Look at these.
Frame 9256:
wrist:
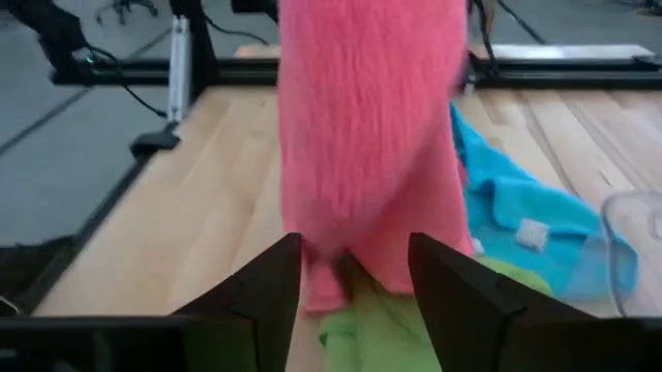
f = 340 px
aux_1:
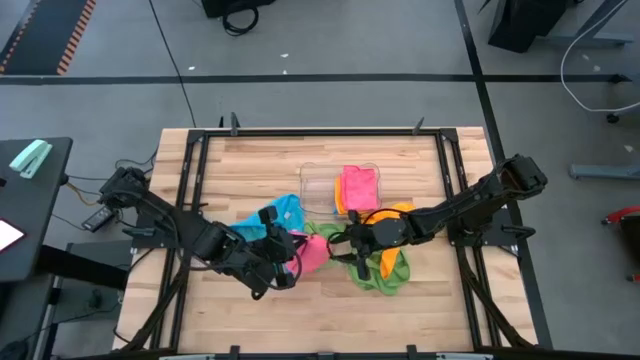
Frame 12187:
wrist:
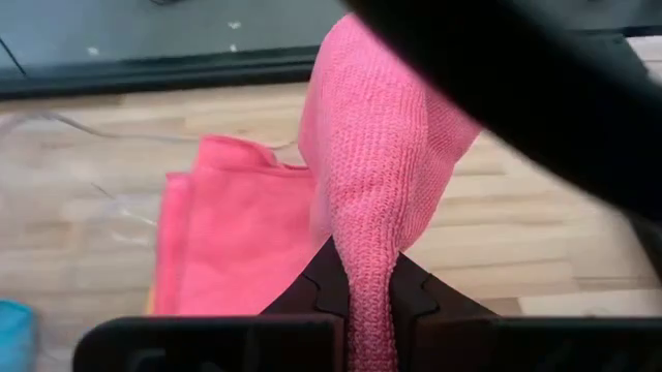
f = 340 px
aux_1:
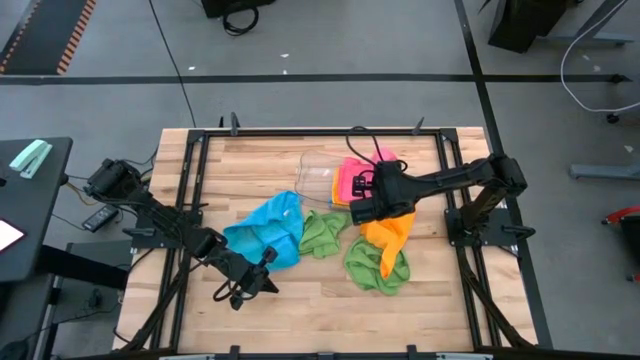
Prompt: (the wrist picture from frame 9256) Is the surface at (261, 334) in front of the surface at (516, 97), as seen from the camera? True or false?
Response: true

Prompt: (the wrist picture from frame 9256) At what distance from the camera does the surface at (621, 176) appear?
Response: 0.358 metres, roughly.

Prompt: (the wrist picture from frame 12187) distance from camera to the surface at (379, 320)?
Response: Somewhere near 0.072 metres.

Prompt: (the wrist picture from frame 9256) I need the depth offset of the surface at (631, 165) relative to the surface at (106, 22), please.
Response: -3.289 metres.

